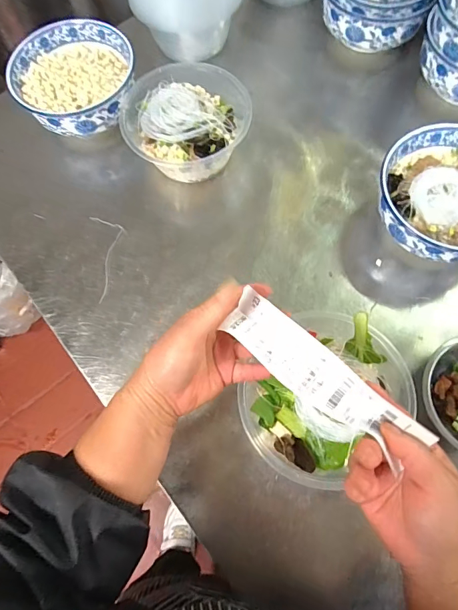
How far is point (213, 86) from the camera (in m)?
0.519
